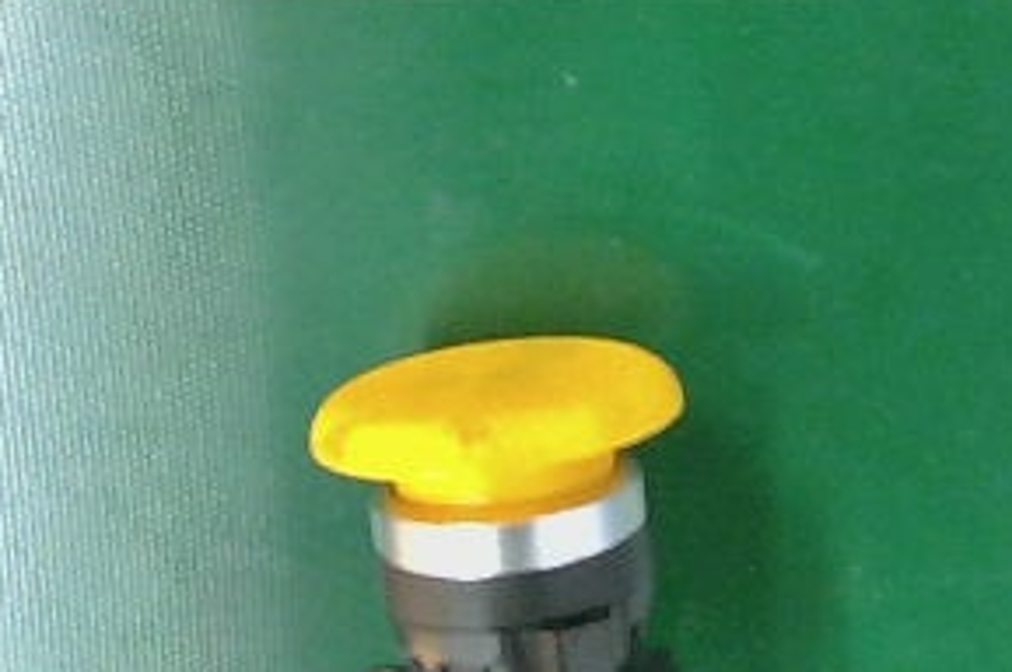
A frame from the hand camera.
What length does the yellow button at <488, 432> have (cm)? Answer: 3.7 cm.
depth from camera for the yellow button at <488, 432>
[cm] Answer: 16.4 cm.
